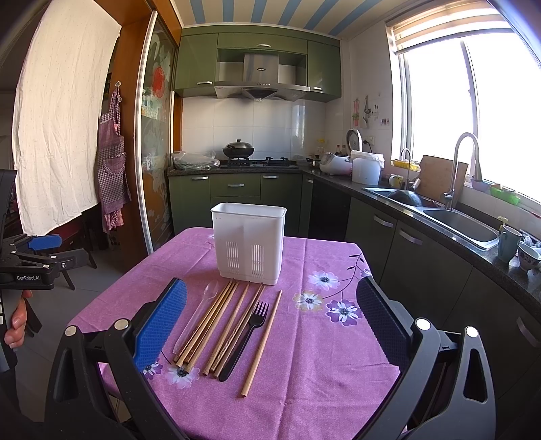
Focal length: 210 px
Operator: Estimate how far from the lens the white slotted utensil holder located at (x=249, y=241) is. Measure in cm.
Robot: That's 39.7 centimetres.
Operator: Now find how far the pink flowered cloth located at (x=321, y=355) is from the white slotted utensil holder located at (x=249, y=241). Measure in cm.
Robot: Straight line: 24.3 centimetres.
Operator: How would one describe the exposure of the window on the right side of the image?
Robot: Overexposed and bright white
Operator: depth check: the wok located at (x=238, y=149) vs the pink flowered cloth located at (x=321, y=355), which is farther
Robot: the wok
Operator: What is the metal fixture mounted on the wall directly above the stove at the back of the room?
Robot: A range hood
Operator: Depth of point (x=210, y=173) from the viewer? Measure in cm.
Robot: 179.2 centimetres from the camera.
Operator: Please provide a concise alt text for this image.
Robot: A gripper reaches toward utensils laid out on a flowered tablecloth in a kitchen with dark green cabinets.
